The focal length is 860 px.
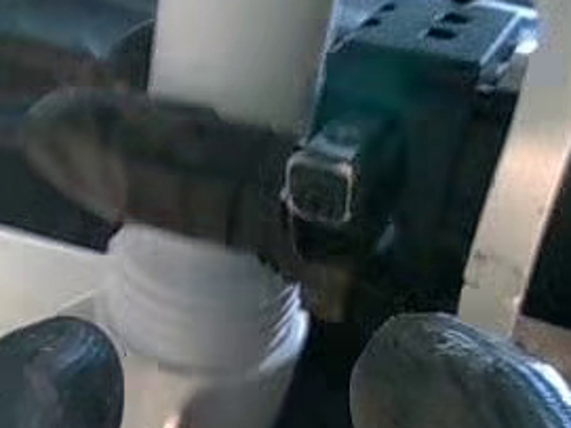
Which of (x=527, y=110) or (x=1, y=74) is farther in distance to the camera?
(x=1, y=74)

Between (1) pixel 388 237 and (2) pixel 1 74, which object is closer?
(1) pixel 388 237

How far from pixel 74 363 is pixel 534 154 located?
8.3 cm

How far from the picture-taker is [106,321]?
0.680 feet

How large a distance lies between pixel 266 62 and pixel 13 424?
0.370 feet

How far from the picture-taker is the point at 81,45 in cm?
38.5

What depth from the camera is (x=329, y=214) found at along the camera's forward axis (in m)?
0.15

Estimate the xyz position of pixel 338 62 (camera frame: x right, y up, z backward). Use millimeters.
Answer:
(10, 30, -173)

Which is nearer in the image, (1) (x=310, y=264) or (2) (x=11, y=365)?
(2) (x=11, y=365)

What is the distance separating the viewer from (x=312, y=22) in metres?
0.17

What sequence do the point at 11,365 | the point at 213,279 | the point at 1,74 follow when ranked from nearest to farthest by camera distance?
the point at 11,365 < the point at 213,279 < the point at 1,74

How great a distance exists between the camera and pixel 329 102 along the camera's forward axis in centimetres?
17.1

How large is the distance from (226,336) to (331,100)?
2.41 inches

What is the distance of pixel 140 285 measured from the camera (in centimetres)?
19.6

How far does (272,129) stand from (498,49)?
0.04m

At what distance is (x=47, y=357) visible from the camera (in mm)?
84

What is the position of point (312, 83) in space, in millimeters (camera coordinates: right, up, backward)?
(5, 26, -178)

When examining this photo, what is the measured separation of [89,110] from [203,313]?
5.3 centimetres

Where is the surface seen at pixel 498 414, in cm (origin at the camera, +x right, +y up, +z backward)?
(1.8, -1.7, -7.4)

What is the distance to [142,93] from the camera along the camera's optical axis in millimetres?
175

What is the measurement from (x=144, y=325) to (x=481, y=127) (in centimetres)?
8.9

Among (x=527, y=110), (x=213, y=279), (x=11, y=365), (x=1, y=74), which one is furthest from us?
(x=1, y=74)

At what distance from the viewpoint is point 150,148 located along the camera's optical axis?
0.17 m
